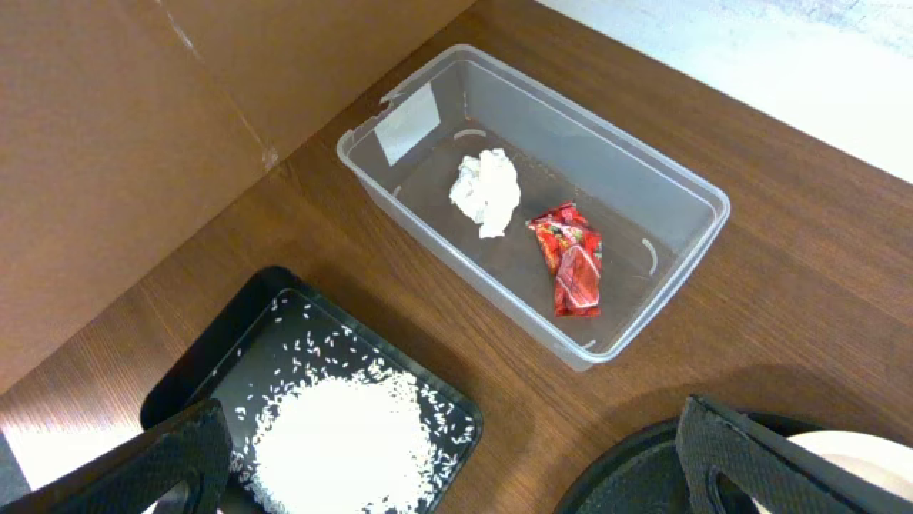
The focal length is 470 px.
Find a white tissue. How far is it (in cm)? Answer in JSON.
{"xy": [485, 190], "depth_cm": 48.4}
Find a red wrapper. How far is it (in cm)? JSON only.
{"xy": [568, 257], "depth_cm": 43.5}
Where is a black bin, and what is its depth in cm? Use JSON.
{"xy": [186, 386], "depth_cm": 43.1}
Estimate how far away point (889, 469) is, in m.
0.345
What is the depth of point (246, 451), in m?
0.417
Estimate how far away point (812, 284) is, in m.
0.432
